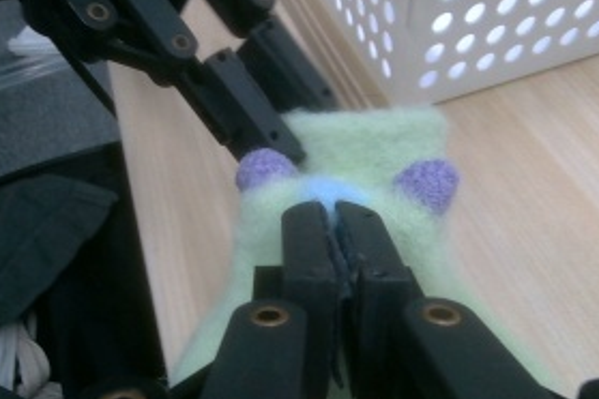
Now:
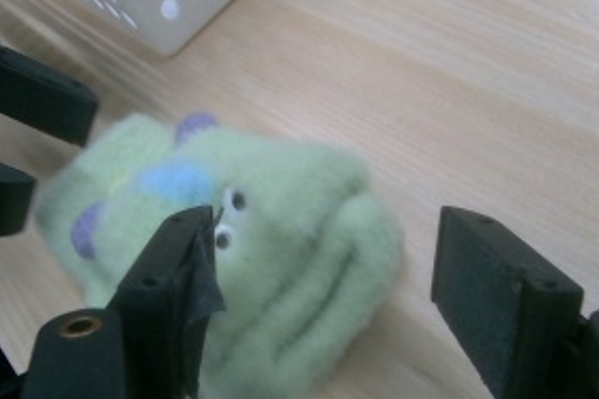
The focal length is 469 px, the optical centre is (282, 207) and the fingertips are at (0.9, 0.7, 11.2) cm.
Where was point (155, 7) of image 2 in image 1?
[418, 73]
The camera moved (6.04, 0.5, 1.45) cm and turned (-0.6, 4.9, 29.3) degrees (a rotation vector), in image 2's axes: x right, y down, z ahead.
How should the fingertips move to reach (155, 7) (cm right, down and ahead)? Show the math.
Same point in image 1: (418, 73)
Lens distortion: small
Corrected for the turn = (418, 73) rotated by (0.6, -4.9, -29.3) degrees = (295, 31)
Parallax in x = 295 - 155 = 140 px
Pixels from centre = 295 - 282 = 13 px
Depth = (focal length * move right - pixels from centre * move ahead) / parallax = (469 * 6.04 - 13 * 1.45) / 140 = (2832.76 - 18.85) / 140 = 2813.91 / 140 = 20.1 cm
Right of the camera = (x - centre x) * depth / focal length = (155 - 282) * 20.1 / 469 = -5.4 cm
Down from the camera = (y - centre y) * depth / focal length = (7 - 207) * 20.1 / 469 = -8.6 cm
Offset = (right, down, depth) - fingertips = (-5.4, -8.6, 20.1) - (0.9, 0.7, 11.2) = (-6.3, -9.3, 8.9) cm
Would the fingertips close on that exact spot? no
